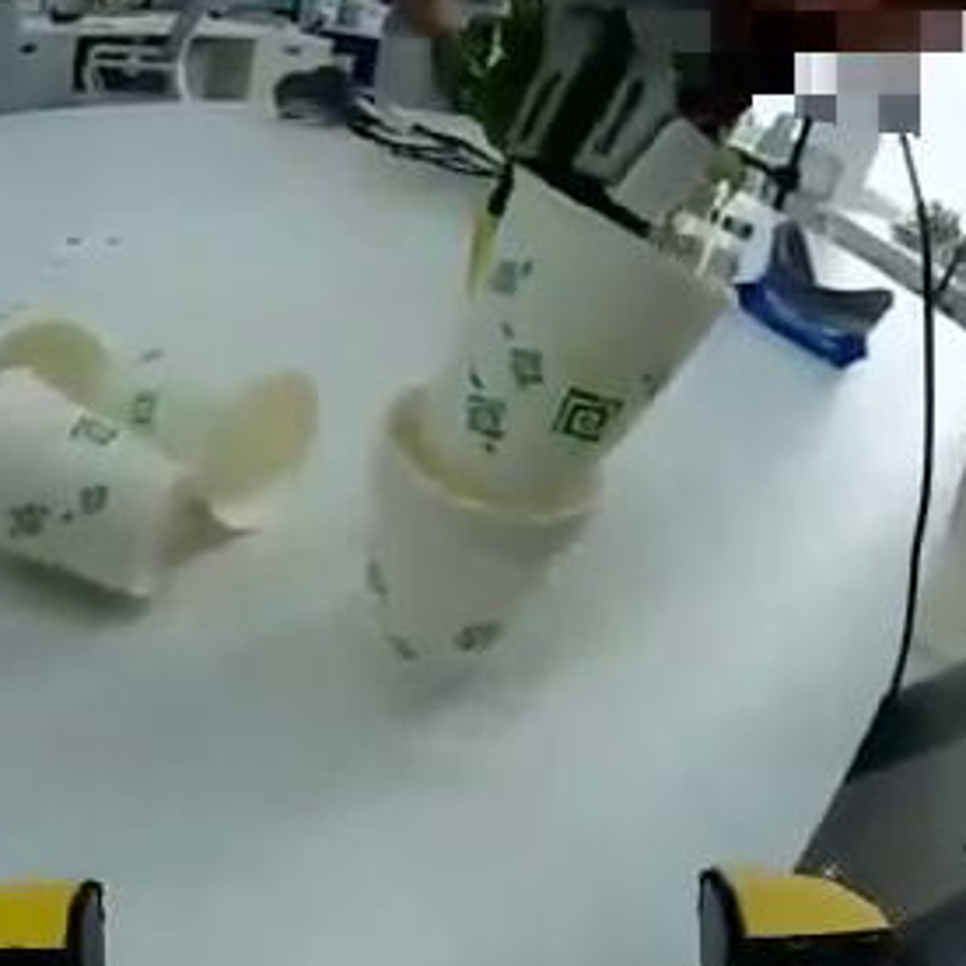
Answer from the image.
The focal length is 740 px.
Prompt: How broad is the paper cup @ <579, 323>? (in mm)
Response: ~59 mm

